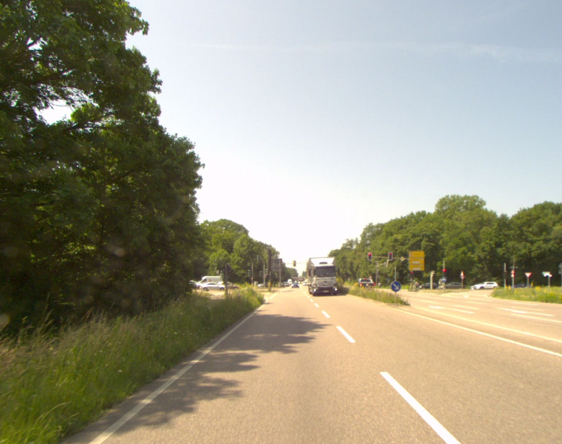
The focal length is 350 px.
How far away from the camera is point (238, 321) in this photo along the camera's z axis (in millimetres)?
14046

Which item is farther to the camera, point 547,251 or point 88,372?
point 547,251

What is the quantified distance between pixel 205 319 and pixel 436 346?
22.2ft

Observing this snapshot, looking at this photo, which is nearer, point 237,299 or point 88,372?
point 88,372

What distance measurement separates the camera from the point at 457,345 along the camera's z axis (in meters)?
8.11

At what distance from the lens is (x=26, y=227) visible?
33.2ft

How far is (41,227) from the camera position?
15590 mm

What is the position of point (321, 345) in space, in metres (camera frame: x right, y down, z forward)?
(1.07, 3.17, 8.76)

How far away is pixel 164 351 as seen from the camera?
21.5 ft

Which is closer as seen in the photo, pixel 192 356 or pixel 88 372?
pixel 88 372

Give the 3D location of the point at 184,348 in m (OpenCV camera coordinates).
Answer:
(-2.16, 2.83, 7.71)

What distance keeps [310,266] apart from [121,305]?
21.5 metres

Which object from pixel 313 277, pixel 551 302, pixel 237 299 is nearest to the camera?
pixel 237 299

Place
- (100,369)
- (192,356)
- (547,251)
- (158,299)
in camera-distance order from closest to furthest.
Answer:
(100,369) → (192,356) → (158,299) → (547,251)

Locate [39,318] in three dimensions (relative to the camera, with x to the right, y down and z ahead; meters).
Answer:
(-9.31, 3.72, 13.62)

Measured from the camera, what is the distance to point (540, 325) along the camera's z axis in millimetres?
12198

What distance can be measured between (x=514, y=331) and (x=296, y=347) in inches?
278

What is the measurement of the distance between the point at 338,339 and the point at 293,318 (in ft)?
19.6

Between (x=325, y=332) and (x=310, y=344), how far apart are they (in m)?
2.04

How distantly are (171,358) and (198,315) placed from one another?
371 cm

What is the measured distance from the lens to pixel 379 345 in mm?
8400

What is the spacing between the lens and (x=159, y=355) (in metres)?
6.73

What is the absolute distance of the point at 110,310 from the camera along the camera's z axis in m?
17.2
